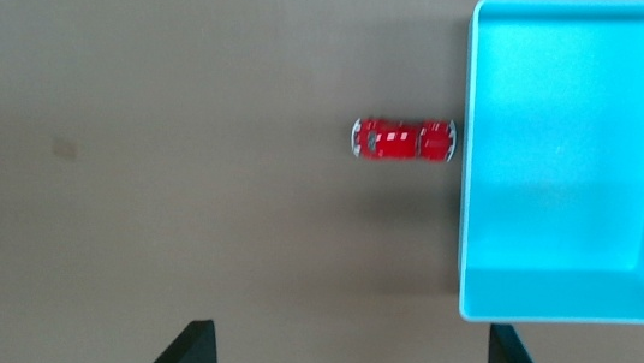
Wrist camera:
(1) What's the left-right and up-down distance between where the gripper is pointing and the box near (565, 152)? Report lengths in centimeters.
Solution: Jog 21.9 centimetres right and 3.3 centimetres up.
(2) Looking at the image, does the toy near (403, 140) sit to the right of the end effector? Write 1 for yes and 0 for no.
Solution: 1
(3) vertical gripper-frame offset to the toy near (403, 140)? Report lengths in centimeters.
Solution: You need 4.8 centimetres up.
(4) How much further along its pointing direction must the tool tip go to reach the level of the box near (565, 152)? Report lengths in centimeters.
Solution: It's 37.5 centimetres.
(5) Advance the TCP 83 centimetres along its approach direction: would it remain short of the toy near (403, 140)? Write 1 for yes and 0 for no.
Solution: 0
